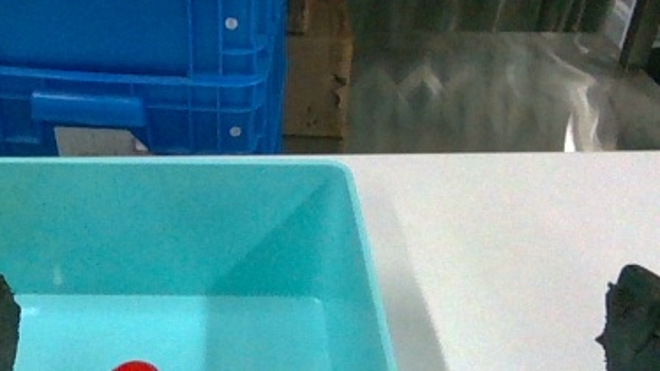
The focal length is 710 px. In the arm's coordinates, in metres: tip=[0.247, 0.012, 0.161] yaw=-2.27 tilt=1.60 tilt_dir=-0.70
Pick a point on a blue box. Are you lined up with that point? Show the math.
Blue box: pixel (380, 348)
Spot straight below the gripper: below the image
Error right in the image ≈ 0.045 m
Error up in the image ≈ 0.137 m
Image right, in the arm's axes = (cos(yaw), sin(yaw)) = (cos(-2.27), sin(-2.27)) = (-0.644, -0.765)
Image up, in the arm's axes = (-sin(yaw), cos(yaw)) = (0.765, -0.644)
Move = error right * image right + error up * image up = 0.045 * (-0.644, -0.765) + 0.137 * (0.765, -0.644) = (0.076, -0.123) m
New position = tip + move = (0.247, 0.012) + (0.076, -0.123) = (0.323, -0.111) m
Length of the move = sqrt(0.076^2 + (-0.123)^2) = 0.145 m
Lined up (within 0.02 m)? 0.145 >= 0.02, so no
